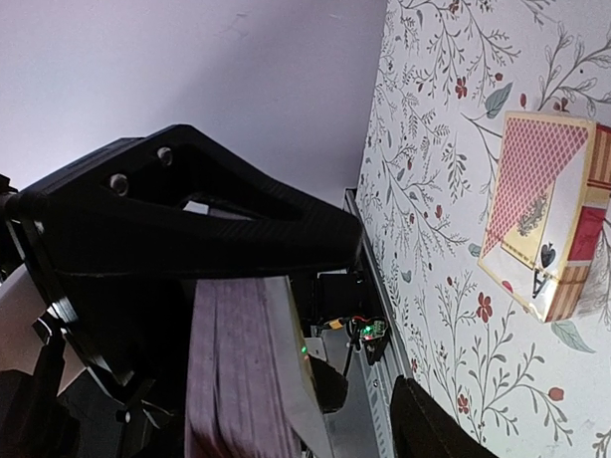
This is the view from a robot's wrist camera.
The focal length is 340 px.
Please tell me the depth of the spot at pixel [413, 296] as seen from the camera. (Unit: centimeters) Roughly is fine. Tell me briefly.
Measured from the camera, the spot at pixel [413, 296] is 32 centimeters away.
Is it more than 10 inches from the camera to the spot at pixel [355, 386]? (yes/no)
Yes.
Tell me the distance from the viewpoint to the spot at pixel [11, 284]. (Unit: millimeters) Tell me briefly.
The distance between the lens and the spot at pixel [11, 284] is 81 millimeters.
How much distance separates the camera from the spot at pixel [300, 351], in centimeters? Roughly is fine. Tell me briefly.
The range from the camera to the spot at pixel [300, 351] is 7 centimeters.
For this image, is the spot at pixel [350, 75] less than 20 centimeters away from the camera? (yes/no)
No.
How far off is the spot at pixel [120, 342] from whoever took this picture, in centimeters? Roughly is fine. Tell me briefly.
The z-distance from the camera to the spot at pixel [120, 342] is 10 centimeters.
